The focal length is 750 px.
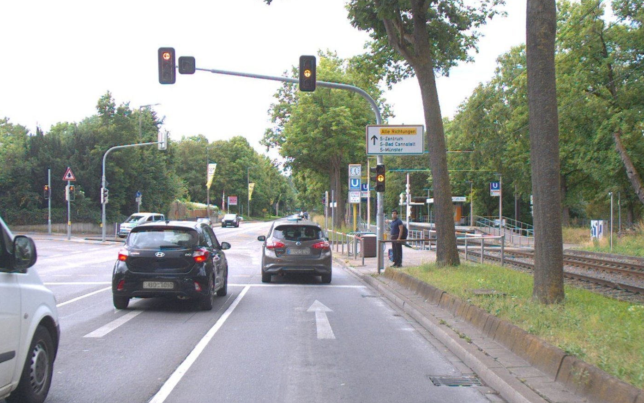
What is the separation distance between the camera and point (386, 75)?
74.6ft

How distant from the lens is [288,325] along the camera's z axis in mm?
11097

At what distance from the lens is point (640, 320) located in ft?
27.2

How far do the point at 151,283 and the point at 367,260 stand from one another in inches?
600

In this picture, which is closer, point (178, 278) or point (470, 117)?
point (178, 278)

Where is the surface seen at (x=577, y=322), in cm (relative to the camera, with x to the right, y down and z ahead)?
(278, 126, 805)

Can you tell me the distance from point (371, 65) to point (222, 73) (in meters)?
4.59

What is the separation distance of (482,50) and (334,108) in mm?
29892

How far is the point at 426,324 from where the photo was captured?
11.1 meters

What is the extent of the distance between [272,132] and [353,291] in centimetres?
4634

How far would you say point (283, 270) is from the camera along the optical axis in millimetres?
17727

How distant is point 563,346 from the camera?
697 centimetres

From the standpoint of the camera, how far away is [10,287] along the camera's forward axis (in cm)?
539

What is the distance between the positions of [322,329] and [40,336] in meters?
5.17

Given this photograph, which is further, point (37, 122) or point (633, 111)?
point (37, 122)

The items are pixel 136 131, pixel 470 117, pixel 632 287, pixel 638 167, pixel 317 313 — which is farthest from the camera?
pixel 470 117

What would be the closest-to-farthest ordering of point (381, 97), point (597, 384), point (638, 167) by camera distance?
point (597, 384), point (638, 167), point (381, 97)

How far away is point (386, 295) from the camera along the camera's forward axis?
15.9 m

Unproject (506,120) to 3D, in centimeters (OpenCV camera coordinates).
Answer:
(1355, -562, 5470)

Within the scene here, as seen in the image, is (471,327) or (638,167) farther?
(638,167)

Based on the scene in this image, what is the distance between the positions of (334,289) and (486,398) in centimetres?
1075

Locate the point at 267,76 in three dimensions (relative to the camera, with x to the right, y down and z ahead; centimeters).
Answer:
(-167, -367, 2312)

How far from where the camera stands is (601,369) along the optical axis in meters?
5.85
